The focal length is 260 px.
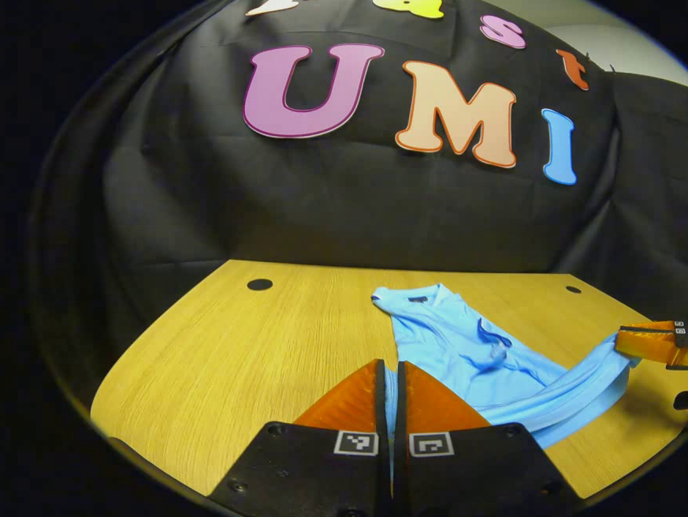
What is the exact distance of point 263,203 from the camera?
56.4 centimetres

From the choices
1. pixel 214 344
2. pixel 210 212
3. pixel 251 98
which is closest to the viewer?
pixel 214 344

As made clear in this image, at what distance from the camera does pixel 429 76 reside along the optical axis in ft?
1.404

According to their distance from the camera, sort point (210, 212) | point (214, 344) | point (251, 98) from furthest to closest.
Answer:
point (210, 212) > point (251, 98) > point (214, 344)

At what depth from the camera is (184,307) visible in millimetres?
386

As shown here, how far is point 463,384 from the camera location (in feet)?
0.747

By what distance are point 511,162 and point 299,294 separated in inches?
23.98

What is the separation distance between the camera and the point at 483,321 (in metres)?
0.351

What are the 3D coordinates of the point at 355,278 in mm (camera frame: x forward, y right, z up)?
(559, 26, -50)

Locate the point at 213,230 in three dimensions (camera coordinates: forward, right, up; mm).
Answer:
(586, -339, 79)

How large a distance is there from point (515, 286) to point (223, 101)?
2.937 ft

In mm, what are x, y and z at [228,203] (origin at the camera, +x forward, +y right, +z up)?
(561, -290, 150)

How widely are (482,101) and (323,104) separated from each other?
38.5 cm

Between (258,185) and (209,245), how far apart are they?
0.220 meters

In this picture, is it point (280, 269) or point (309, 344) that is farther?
point (280, 269)

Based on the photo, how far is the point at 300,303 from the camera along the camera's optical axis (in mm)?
434

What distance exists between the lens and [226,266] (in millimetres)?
583

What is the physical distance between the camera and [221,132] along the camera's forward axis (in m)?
0.482

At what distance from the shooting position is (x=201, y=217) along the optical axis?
22.28 inches

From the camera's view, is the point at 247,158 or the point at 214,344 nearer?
the point at 214,344

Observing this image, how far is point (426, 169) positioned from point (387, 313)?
371 millimetres

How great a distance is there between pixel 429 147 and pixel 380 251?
0.302 meters

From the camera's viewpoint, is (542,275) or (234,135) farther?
(542,275)
